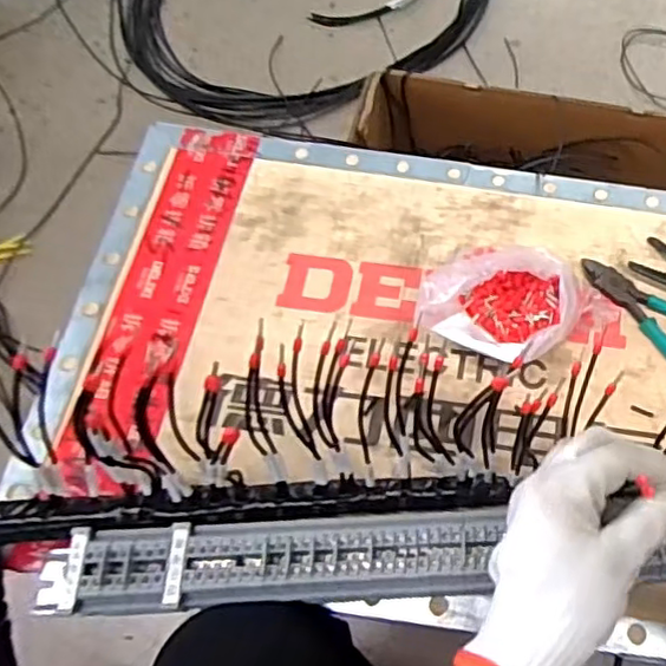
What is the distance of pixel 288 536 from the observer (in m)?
0.409

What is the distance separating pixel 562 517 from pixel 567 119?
0.517 meters

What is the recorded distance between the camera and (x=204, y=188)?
22.39 inches

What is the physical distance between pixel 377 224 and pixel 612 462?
265 mm

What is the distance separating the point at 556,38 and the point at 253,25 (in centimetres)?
47.2

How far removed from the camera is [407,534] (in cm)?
40.3

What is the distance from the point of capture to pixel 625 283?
0.470 m

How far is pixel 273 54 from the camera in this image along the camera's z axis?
3.680 feet

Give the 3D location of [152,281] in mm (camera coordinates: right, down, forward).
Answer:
(-113, -36, 540)

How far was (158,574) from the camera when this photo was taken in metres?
0.419

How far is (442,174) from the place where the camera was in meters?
0.544

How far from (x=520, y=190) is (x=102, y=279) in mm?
301

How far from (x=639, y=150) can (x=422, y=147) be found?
25.3cm

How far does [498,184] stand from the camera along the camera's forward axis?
21.00 inches

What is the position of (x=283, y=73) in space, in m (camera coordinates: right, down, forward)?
(-0.058, -0.386, 1.103)

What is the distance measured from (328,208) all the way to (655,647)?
1.204 ft

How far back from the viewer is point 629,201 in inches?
20.02

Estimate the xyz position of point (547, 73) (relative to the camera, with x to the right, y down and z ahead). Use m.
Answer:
(0.328, -0.394, 1.029)
